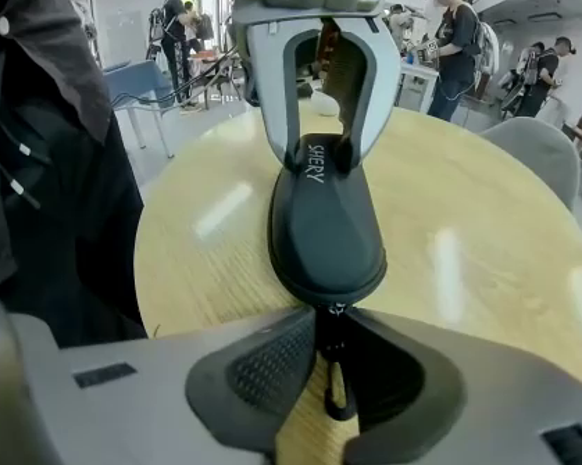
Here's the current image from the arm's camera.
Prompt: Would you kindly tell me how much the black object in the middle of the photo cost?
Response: I'm sorry, but its price can't be told from the photo.

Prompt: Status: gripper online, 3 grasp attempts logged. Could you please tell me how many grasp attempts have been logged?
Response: 3 grasp attempts

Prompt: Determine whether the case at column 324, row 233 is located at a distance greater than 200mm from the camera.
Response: No

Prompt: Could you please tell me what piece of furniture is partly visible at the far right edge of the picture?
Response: A grey chair

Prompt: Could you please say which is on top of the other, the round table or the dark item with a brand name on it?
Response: The dark item is on the table

